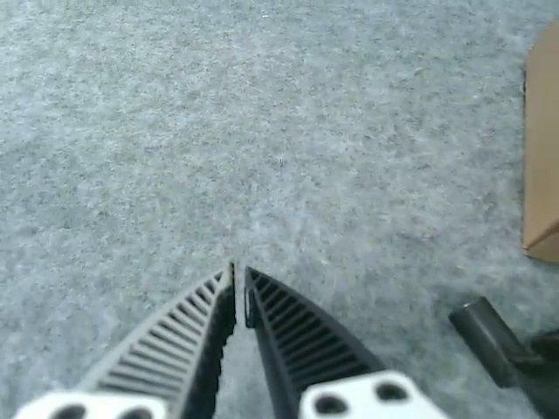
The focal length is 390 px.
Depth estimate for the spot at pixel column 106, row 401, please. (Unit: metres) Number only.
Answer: 0.071
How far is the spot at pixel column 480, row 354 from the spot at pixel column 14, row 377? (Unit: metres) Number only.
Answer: 0.179
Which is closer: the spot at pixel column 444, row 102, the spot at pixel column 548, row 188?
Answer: spot at pixel column 548, row 188
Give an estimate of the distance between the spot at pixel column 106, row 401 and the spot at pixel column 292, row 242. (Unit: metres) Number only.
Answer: 0.107
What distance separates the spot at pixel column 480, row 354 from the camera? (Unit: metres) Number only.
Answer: 0.149
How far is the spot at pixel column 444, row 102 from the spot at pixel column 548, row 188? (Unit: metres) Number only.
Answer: 0.064
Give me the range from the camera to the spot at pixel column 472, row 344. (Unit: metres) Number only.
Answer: 0.151
